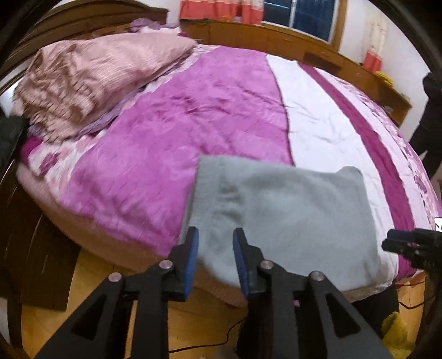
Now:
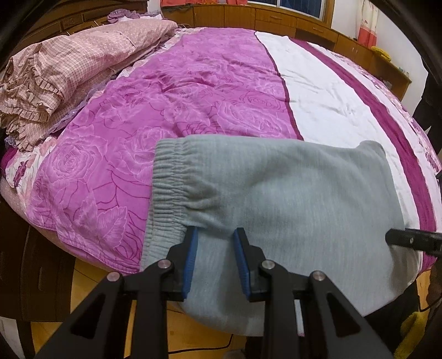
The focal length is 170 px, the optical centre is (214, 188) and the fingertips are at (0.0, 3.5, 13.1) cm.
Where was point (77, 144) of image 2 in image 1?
[120, 148]
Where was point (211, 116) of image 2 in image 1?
[229, 142]
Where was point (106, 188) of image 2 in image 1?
[153, 185]
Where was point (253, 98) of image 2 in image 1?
[261, 127]
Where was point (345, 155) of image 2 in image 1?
[326, 177]
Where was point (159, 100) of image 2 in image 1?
[186, 121]
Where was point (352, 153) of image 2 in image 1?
[331, 176]
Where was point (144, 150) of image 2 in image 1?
[179, 161]
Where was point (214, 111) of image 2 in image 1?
[231, 138]
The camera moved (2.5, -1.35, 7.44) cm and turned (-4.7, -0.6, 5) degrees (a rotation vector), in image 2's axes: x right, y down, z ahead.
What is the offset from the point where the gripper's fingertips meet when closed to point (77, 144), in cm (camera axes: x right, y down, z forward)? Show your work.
Match in image 1: (120, 148)
Lens distortion: too large to triangulate
Estimated depth ≈ 17.2 cm
Right of the camera ≈ -18.7 cm
Down from the camera ≈ -6.0 cm
From the fingertips = (right, down, depth) - fingertips = (-18.7, -6.0, 17.2) - (0.0, 3.5, 13.1) = (-18.7, -9.5, 4.1) cm
Between the fingers? no
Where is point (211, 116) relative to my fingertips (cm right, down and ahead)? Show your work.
Match in image 1: (229, 142)
Lens distortion: too large to triangulate
Estimated depth ≈ 20.3 cm
Right of the camera ≈ -0.3 cm
Down from the camera ≈ -9.2 cm
From the fingertips = (right, down, depth) - fingertips = (-0.3, -9.2, 20.3) - (0.0, 3.5, 13.1) = (-0.3, -12.7, 7.2) cm
Between the fingers? no
